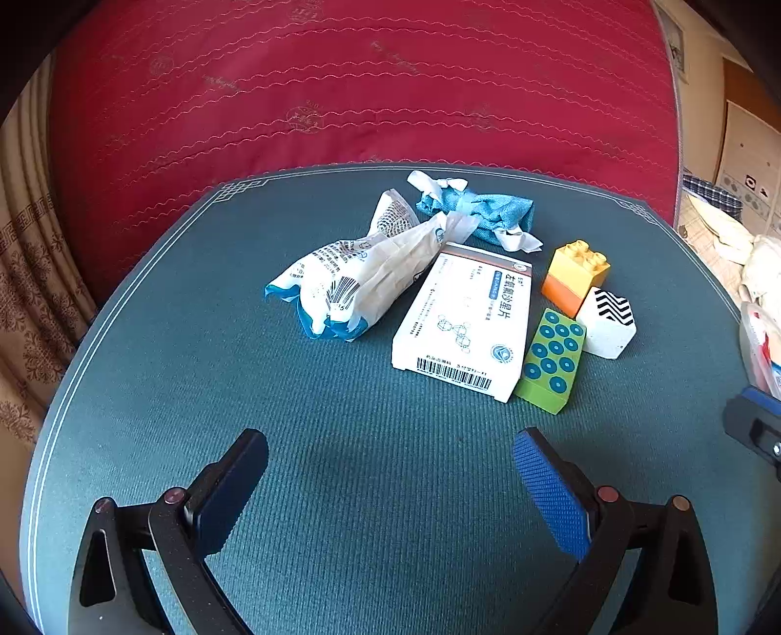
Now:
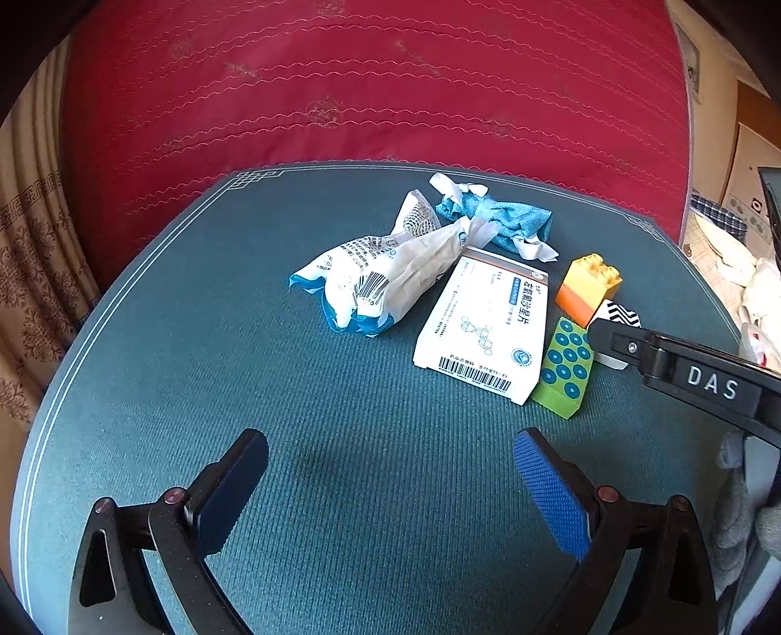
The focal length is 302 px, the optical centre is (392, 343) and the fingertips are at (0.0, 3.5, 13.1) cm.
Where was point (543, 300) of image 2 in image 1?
[525, 292]
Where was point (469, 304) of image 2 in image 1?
[447, 302]
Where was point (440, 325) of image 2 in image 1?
[415, 325]
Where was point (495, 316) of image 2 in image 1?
[473, 312]
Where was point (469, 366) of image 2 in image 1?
[446, 365]
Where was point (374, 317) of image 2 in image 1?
[343, 322]
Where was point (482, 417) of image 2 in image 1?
[464, 417]
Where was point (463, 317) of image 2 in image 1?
[440, 316]
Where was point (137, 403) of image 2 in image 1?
[131, 418]
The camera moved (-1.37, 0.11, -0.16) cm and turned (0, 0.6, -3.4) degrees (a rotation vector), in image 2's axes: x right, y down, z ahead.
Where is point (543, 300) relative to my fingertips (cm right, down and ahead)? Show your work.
In image 1: (525, 292)
Lens distortion: too large to triangulate
Depth ≈ 16.8 cm
Right of the camera ≈ 9.3 cm
Down from the camera ≈ -2.7 cm
Offset = (right, down, depth) - fingertips = (9.3, -2.7, 16.8) - (0.0, 3.5, 13.1) = (9.3, -6.2, 3.7) cm
Between the fingers? no
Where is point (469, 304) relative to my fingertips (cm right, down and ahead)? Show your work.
In image 1: (447, 302)
Lens distortion: too large to triangulate
Depth ≈ 16.2 cm
Right of the camera ≈ 4.3 cm
Down from the camera ≈ -2.2 cm
Offset = (right, down, depth) - fingertips = (4.3, -2.2, 16.2) - (0.0, 3.5, 13.1) = (4.3, -5.7, 3.1) cm
Between the fingers? no
